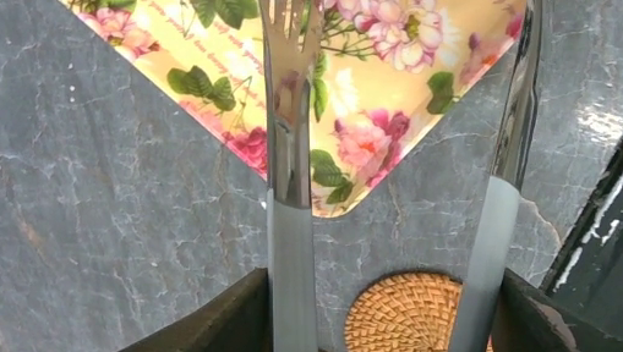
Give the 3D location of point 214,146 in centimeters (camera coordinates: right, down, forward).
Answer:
(-5.3, -1.6, 31.2)

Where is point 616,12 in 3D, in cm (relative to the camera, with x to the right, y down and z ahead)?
(12.3, -6.7, 20.3)

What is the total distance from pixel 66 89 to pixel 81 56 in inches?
1.05

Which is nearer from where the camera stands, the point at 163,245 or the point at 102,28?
the point at 102,28

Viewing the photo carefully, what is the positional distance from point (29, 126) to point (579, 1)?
12.89 inches

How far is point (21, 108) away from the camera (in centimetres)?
36.0

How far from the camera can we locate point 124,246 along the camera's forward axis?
0.377m

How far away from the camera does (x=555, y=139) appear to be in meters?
0.233

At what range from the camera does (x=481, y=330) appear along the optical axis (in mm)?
117

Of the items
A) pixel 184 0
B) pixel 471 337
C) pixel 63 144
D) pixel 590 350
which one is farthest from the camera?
pixel 63 144

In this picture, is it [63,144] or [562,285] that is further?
[63,144]

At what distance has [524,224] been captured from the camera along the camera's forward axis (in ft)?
0.835

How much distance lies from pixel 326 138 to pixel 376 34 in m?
0.060

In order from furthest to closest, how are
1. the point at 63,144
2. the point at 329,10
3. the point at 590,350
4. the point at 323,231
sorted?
1. the point at 63,144
2. the point at 323,231
3. the point at 329,10
4. the point at 590,350

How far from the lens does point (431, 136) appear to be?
10.12 inches

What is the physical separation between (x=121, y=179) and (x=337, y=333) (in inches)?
6.55

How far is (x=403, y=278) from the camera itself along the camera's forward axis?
291 millimetres

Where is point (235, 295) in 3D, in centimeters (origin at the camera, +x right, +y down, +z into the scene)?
(-1.7, 2.7, 12.1)

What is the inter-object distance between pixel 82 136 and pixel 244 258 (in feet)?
0.407

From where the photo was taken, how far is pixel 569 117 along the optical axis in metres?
0.226

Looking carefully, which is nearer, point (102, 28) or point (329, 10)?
point (329, 10)

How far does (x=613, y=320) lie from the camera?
25.3 centimetres

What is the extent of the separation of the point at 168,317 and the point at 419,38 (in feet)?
0.886
